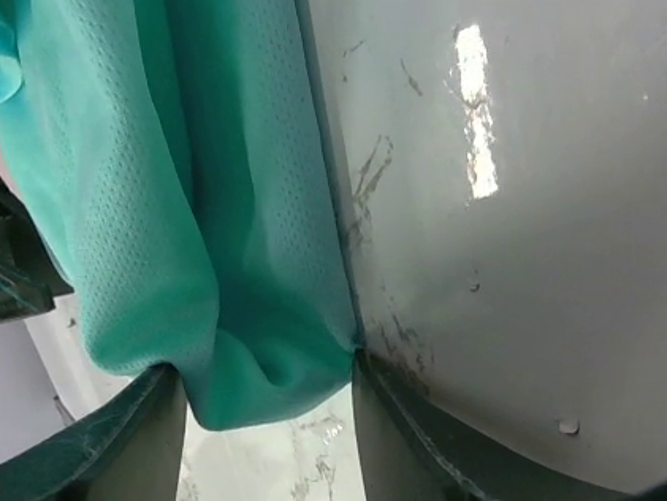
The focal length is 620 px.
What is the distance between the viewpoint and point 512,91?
3.63 inches

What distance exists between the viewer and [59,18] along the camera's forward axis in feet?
0.405

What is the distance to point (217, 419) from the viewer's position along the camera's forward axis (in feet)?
0.484

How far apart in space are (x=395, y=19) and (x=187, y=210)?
2.30 inches

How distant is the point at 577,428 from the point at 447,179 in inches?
1.87

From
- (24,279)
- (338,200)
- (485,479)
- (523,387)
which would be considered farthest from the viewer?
(24,279)

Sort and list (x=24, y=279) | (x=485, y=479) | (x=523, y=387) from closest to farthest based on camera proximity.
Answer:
(x=485, y=479) → (x=523, y=387) → (x=24, y=279)

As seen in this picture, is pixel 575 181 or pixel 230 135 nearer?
pixel 575 181

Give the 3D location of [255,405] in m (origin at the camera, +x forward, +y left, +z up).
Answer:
(0.147, 0.019, -0.037)

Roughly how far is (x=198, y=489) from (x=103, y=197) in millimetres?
271

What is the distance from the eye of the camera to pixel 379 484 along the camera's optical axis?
117mm

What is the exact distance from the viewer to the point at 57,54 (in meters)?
0.134

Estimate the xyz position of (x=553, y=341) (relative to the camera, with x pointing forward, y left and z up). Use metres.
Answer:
(0.104, -0.036, -0.015)

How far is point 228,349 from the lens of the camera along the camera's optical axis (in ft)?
0.476

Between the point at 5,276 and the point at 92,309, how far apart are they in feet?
0.524

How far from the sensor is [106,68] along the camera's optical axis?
0.385 ft

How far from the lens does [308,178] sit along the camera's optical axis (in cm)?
13.0

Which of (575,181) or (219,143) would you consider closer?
(575,181)

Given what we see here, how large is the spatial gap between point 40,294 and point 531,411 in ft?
0.749

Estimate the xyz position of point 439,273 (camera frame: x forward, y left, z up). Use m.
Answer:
(0.119, -0.020, -0.004)

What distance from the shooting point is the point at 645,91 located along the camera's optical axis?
0.078 meters

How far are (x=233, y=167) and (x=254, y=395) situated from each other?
0.054 meters
